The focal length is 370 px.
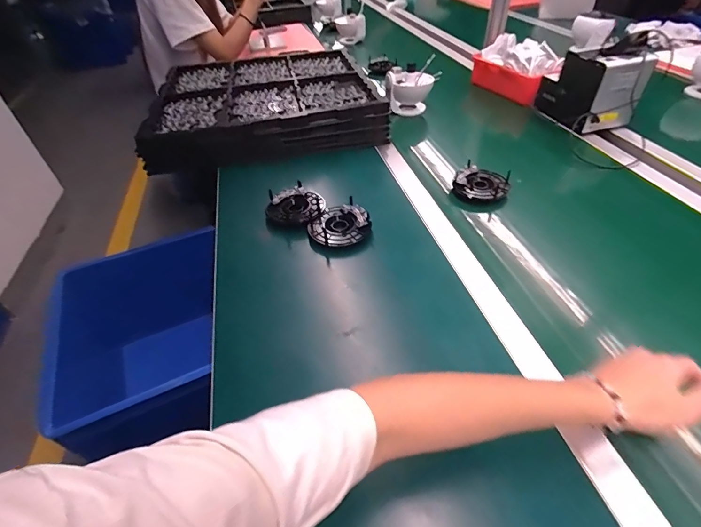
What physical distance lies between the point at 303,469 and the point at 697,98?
1.296 m

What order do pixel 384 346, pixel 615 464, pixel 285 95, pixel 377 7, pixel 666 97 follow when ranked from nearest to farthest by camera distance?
pixel 615 464 → pixel 384 346 → pixel 285 95 → pixel 666 97 → pixel 377 7

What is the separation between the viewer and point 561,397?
29.6 cm

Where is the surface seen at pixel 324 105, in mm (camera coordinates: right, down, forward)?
(-59, -363, 840)

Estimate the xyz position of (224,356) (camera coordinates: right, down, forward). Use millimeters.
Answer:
(-200, 148, 580)

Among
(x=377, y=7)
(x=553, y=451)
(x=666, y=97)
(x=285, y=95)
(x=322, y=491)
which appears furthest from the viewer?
(x=377, y=7)

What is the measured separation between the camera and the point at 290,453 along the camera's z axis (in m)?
0.215

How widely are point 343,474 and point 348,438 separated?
0.070 feet

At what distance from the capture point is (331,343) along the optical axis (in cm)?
59.3

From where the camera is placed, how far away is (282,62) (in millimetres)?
1063

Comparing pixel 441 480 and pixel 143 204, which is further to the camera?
pixel 143 204

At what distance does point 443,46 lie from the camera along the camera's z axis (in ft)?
6.939

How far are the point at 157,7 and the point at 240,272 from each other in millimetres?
935

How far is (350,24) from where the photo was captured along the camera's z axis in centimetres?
136.9

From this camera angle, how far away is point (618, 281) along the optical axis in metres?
0.665

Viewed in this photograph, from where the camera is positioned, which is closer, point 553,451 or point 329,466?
point 329,466

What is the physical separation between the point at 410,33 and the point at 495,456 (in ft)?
7.440

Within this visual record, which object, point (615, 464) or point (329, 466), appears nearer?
point (329, 466)

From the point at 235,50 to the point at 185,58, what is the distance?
16.9 centimetres

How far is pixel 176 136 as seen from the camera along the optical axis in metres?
0.765

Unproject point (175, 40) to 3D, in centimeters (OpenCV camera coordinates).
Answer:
(-57.3, -72.8, 119.4)

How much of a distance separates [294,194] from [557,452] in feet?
1.752

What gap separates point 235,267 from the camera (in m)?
0.582
